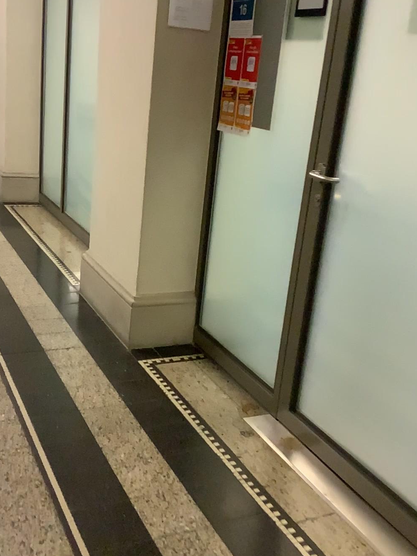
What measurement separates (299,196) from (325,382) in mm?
710

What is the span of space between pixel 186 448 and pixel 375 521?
2.33 feet

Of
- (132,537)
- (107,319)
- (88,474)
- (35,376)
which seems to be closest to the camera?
(132,537)

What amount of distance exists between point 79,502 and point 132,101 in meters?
1.95

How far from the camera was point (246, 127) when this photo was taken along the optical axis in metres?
2.96

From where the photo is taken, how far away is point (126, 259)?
337 cm

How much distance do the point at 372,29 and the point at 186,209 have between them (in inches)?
52.6

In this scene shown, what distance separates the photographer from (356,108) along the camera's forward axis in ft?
7.58

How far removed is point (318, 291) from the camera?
257 cm

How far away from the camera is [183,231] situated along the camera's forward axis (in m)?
3.31

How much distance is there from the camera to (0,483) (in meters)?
2.17

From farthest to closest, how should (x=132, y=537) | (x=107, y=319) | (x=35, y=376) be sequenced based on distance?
(x=107, y=319)
(x=35, y=376)
(x=132, y=537)

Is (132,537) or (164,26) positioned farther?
(164,26)

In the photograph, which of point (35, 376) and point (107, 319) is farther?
point (107, 319)

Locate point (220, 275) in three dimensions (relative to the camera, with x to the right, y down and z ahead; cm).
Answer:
(6, -1, 331)

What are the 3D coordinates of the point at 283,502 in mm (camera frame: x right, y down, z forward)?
(252, 749, 2249)

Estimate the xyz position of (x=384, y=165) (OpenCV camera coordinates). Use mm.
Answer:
(574, -368, 2193)

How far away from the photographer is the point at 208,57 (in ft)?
10.1

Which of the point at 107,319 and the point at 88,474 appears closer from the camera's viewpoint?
the point at 88,474

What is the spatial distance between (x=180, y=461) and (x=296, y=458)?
1.45 ft

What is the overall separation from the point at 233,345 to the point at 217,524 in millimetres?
1149

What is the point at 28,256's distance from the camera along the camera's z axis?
4641mm

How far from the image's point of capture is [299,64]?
2.57 meters
